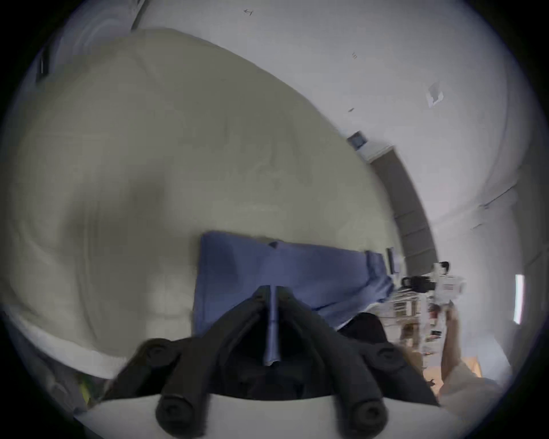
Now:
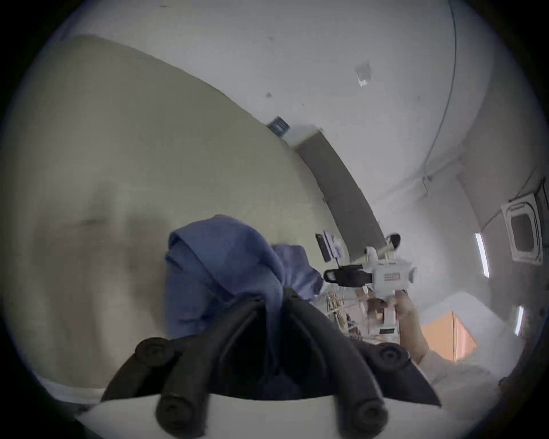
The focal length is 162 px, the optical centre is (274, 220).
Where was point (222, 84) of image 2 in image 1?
[312, 95]
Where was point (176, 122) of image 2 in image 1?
[298, 132]
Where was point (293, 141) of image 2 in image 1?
[369, 155]
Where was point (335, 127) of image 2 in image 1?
[407, 146]
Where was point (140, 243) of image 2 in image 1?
[303, 234]
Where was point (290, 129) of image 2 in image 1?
[367, 144]
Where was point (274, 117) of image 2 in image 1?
[356, 131]
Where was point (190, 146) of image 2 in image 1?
[314, 157]
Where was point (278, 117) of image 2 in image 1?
[359, 132]
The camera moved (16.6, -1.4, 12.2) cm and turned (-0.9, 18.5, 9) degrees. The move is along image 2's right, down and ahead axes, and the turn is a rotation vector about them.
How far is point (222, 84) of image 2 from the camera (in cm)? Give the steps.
Same point in image 1: (312, 95)
Lens distortion: too large to triangulate
Estimated depth ≈ 76.5 cm
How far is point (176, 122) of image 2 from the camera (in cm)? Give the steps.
Same point in image 1: (298, 132)
Lens distortion: too large to triangulate
Estimated depth ≈ 37.4 cm
